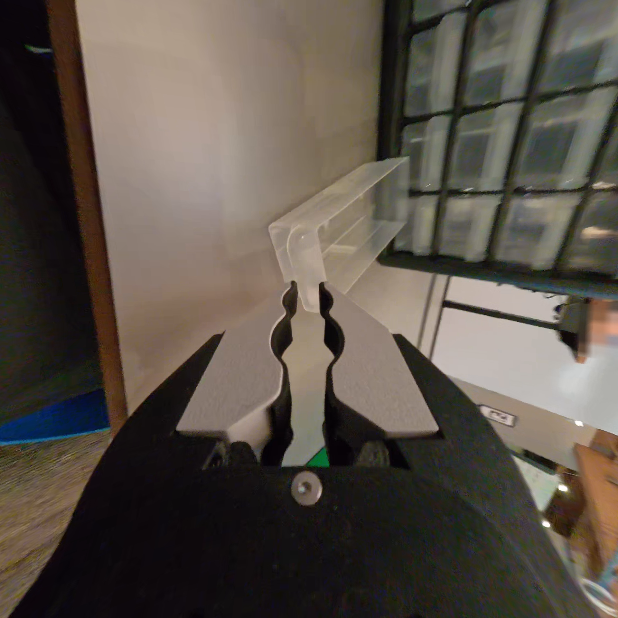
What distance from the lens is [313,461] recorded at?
0.982 feet

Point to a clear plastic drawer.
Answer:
(337, 230)

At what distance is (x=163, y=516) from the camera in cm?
4.5

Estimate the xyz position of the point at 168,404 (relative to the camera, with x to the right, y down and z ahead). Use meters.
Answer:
(-0.037, 0.025, 0.069)

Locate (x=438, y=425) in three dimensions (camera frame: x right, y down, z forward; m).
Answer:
(0.032, 0.029, 0.065)

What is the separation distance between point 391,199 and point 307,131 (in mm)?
115

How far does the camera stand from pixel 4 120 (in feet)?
0.278

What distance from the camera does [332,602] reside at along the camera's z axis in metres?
0.037

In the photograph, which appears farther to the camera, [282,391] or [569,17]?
[569,17]

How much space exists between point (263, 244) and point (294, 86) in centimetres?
9.5

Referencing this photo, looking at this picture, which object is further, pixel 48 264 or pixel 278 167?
pixel 278 167

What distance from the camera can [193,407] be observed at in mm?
69

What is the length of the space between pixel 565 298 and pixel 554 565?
6.321 ft

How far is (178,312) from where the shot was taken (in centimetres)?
13.2

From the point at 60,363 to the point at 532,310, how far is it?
4.720 metres

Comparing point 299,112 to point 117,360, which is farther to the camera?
point 299,112

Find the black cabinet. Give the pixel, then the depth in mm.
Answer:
(501, 140), 197 mm

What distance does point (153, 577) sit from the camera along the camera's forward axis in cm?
3.9

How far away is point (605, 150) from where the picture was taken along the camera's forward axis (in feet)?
0.555
